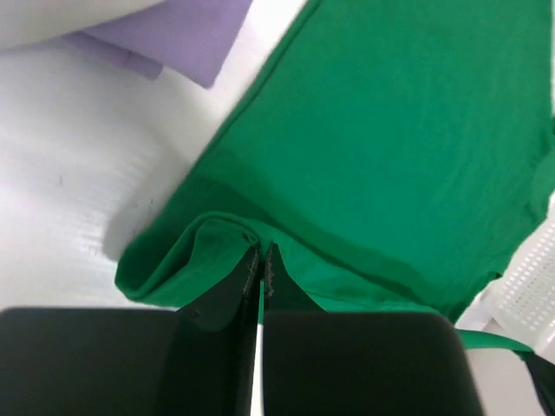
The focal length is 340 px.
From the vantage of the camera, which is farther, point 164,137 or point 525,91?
point 525,91

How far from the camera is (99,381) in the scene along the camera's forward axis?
0.030 metres

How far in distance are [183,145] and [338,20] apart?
9.8 cm

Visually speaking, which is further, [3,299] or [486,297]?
[486,297]

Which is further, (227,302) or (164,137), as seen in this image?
(164,137)

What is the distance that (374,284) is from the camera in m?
0.339

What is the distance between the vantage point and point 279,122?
18.2cm

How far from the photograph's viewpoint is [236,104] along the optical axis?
0.531 ft

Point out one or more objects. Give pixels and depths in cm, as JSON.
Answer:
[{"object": "lavender purple shirt", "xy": [173, 35], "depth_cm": 11.4}]

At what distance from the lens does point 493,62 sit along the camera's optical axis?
0.263 m

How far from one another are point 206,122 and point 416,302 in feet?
1.249

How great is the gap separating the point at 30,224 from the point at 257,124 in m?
0.109

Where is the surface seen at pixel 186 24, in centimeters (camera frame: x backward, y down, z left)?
(-11.5, -6.4, 3.1)

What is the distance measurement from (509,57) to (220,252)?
10.96 inches

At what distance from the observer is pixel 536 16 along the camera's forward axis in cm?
26.5

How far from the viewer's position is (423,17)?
197 millimetres

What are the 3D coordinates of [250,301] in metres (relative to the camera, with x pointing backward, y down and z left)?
(-0.086, 0.023, 0.007)

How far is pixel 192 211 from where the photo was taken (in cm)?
17.7
